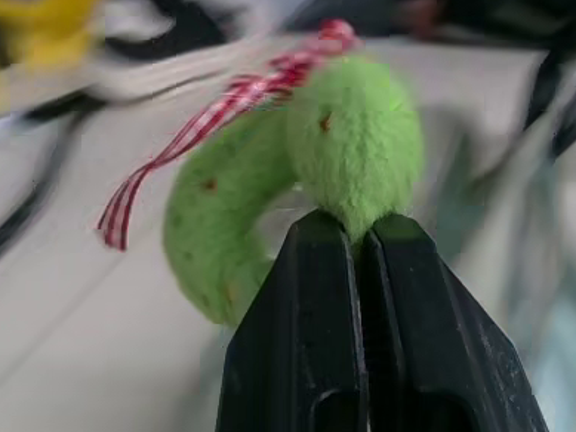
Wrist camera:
The surface at (120, 98) lies at a distance from the surface at (364, 141) of about 22.6 inches.
Relative to the camera, the surface at (105, 73) sits at a depth of 23.4 inches.
In camera coordinates, the surface at (262, 12) has a depth of 28.2 inches.
The surface at (364, 141) is at a depth of 3.4 inches.
